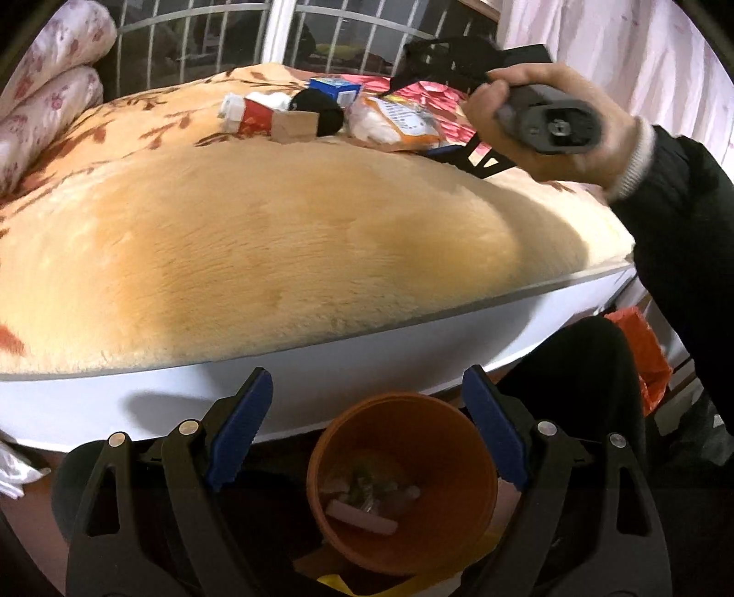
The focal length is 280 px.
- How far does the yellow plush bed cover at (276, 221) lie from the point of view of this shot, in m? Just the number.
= 0.131
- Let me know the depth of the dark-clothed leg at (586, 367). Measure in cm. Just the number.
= 26.7
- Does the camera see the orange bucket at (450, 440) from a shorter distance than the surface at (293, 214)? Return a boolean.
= False
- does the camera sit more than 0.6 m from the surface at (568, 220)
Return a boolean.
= False
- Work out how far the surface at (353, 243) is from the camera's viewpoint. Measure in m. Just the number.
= 0.141
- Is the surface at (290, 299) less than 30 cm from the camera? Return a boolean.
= True
